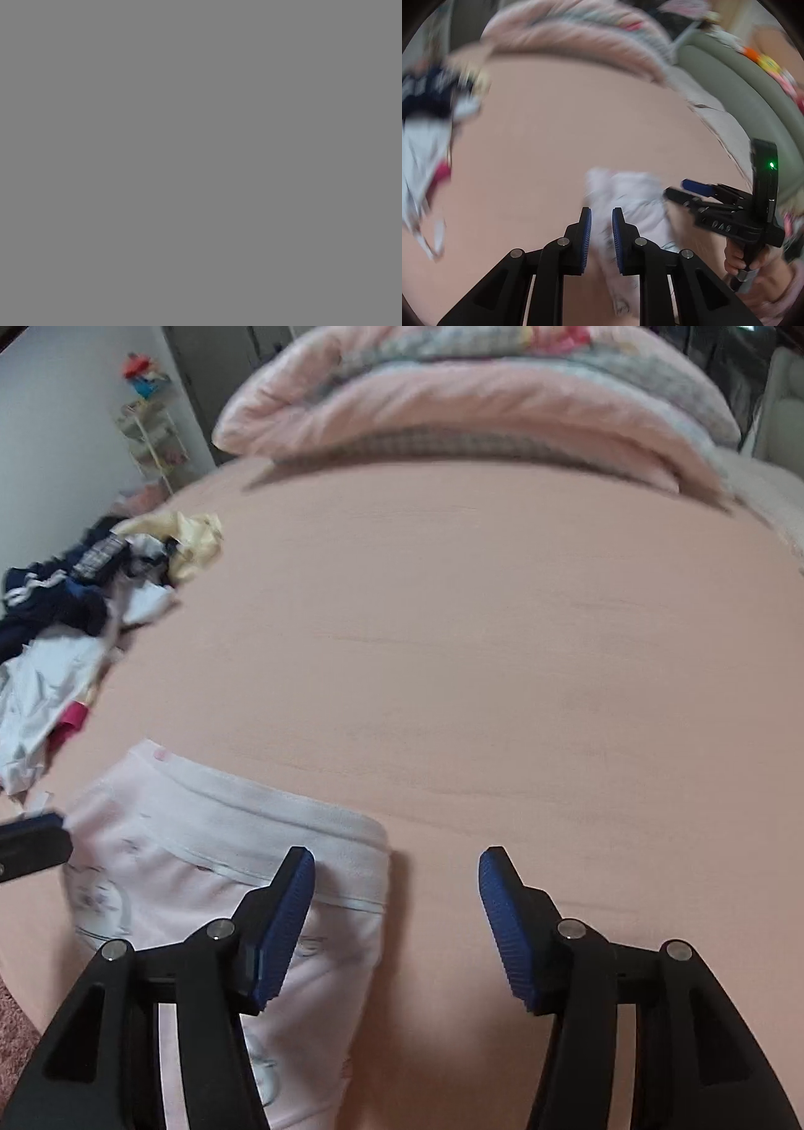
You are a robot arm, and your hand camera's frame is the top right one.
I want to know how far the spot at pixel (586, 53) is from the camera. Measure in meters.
0.517m
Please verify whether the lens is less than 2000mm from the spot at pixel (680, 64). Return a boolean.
true
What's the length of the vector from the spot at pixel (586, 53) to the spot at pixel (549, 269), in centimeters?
70.9cm
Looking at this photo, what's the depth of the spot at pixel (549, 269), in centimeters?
5.7cm
